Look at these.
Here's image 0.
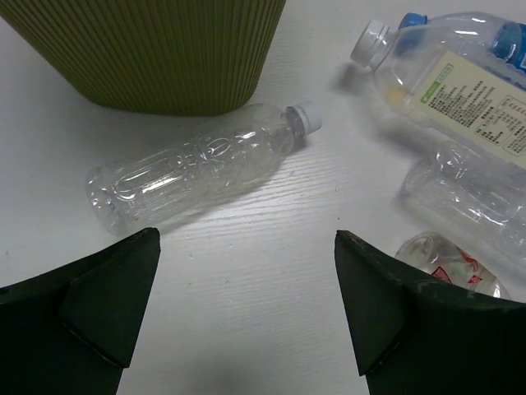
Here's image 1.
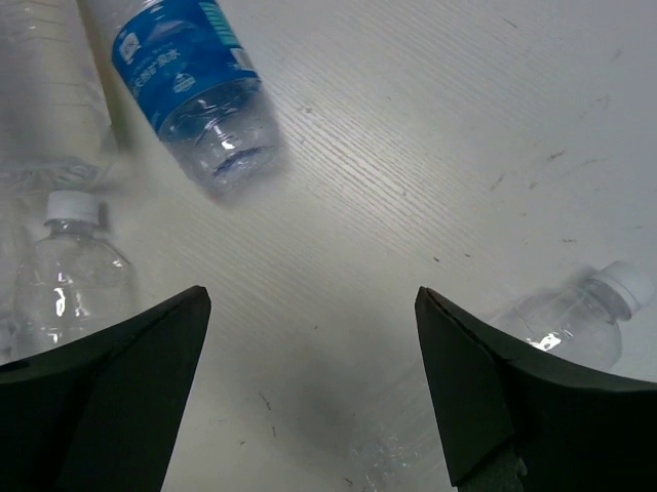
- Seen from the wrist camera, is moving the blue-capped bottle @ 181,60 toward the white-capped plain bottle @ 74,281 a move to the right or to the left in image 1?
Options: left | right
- left
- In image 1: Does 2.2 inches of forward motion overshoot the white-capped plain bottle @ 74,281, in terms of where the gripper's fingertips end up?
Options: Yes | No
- No
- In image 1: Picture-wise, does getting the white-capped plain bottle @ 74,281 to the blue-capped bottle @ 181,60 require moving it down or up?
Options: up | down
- up
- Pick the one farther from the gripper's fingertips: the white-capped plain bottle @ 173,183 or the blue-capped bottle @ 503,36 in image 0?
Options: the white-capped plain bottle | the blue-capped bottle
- the blue-capped bottle
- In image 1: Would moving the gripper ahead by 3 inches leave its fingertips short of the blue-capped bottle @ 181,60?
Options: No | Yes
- Yes
